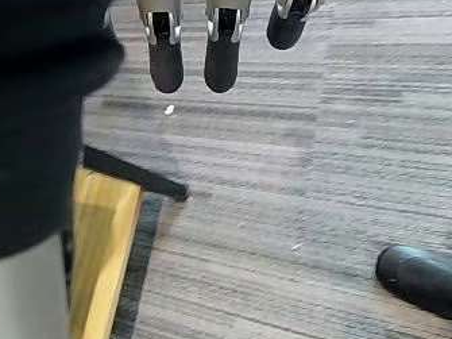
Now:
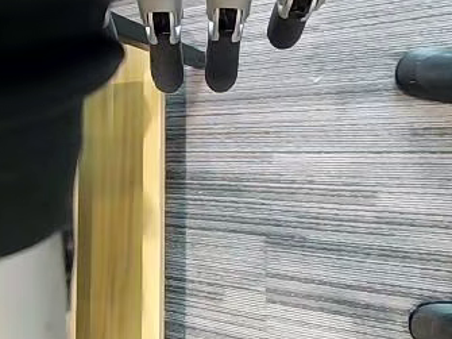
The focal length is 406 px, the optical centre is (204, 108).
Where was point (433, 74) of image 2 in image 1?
[415, 279]
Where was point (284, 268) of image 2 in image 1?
out of view
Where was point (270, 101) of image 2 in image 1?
[243, 258]
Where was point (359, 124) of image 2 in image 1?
[332, 310]
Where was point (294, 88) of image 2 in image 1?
[271, 250]
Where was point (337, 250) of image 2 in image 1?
out of view
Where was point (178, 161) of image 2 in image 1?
[132, 298]
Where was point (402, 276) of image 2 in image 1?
out of view
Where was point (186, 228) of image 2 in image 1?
out of view
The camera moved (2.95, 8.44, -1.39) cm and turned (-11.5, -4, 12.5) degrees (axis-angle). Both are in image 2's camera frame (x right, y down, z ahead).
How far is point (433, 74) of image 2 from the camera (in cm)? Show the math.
In image 1: (415, 279)
Lens distortion: small
With the camera's turn undone = (415, 279) rotated by (11.5, 4, -12.5) degrees = (464, 144)
Parallax in y = 144 − 74 = 70 px
Pixels from centre = 144 − 108 = 36 px
Depth = (focal length × move down − pixels from centre × move ahead) ÷ parallax = (406 × 8.44 − 36 × (-1.39)) ÷ 70 = (3426.64 − (-50.04)) ÷ 70 = 3476.68 ÷ 70 = 49.7 cm
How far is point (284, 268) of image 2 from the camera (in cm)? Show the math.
In image 1: out of view, so can't triangulate
Depth by eye ≈ 59.9 cm
